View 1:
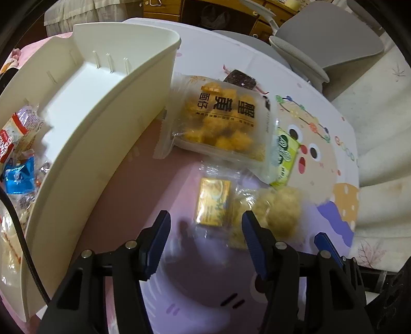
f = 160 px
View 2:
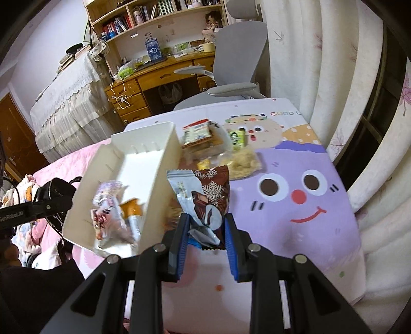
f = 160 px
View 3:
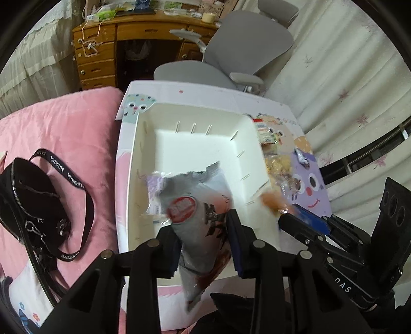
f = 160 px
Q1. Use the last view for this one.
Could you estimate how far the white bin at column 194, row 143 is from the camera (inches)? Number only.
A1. 14.7

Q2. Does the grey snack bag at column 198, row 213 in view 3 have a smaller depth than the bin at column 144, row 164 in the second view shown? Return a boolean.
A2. True

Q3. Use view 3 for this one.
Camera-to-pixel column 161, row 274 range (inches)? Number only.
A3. 2.6

